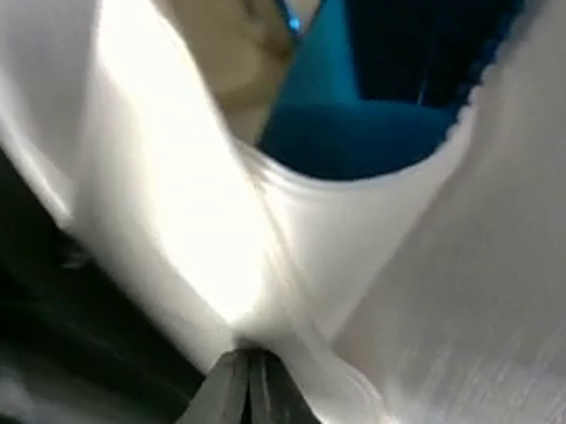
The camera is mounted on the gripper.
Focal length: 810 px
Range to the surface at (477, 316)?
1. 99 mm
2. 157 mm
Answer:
1. 99 mm
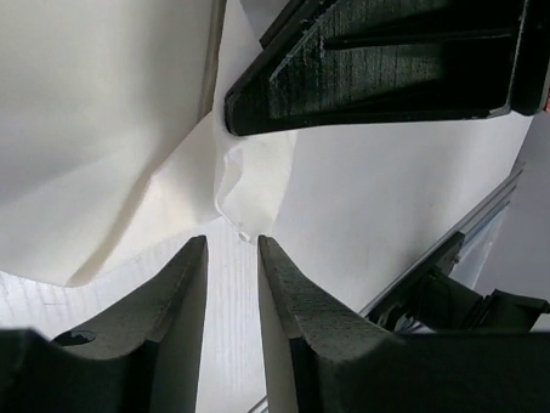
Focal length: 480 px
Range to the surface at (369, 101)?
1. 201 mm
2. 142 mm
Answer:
2. 142 mm
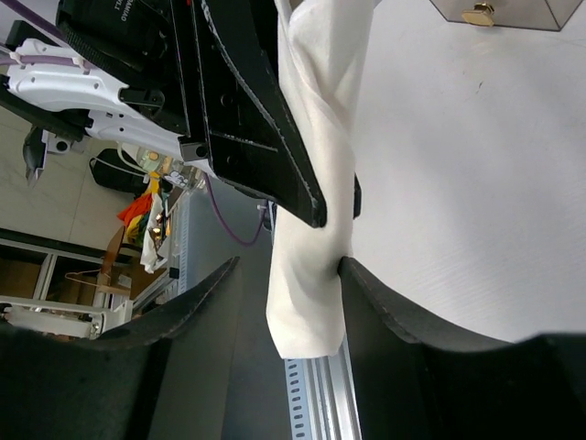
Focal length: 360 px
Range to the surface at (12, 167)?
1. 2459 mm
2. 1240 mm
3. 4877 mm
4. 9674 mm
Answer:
1. 2459 mm
